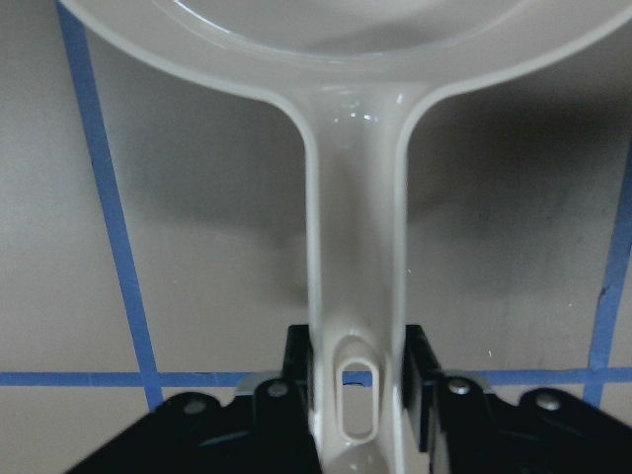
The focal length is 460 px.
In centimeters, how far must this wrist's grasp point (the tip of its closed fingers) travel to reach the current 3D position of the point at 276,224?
7.9

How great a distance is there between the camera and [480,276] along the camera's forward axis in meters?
0.222

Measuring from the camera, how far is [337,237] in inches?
6.39

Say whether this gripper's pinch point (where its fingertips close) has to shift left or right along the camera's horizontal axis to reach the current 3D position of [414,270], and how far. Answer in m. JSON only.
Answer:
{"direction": "right", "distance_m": 0.032}

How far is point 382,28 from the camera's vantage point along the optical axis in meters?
0.182

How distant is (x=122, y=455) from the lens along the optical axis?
8.6cm

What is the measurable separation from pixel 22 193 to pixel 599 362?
0.297m

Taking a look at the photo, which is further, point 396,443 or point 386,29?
point 386,29

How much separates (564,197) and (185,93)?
17.2 cm

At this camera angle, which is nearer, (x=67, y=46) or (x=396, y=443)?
(x=396, y=443)

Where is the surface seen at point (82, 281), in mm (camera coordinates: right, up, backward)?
(-121, -23, -231)

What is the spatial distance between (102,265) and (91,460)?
0.159 meters

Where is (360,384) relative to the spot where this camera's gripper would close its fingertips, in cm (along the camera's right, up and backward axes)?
(0.8, -4.1, -8.6)

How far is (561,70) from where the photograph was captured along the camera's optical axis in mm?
187

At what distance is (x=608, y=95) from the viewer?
190 millimetres

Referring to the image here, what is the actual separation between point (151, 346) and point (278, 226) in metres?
0.098

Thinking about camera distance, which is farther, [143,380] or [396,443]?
[143,380]

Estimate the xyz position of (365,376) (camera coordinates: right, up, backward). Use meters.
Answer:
(0.022, -0.074, -0.244)

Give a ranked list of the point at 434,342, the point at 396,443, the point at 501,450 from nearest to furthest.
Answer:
1. the point at 501,450
2. the point at 396,443
3. the point at 434,342

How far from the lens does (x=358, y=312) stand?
0.162m

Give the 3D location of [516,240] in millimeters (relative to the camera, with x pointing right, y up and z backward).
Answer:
(90, -2, -214)

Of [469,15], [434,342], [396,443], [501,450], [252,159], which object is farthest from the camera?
[434,342]

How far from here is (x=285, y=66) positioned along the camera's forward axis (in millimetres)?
184

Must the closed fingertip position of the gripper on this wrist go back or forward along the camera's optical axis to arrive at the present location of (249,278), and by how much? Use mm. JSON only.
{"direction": "forward", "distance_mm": 68}

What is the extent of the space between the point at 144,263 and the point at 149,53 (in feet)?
0.336

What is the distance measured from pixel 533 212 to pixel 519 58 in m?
0.070

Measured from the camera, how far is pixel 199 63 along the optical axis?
171 millimetres
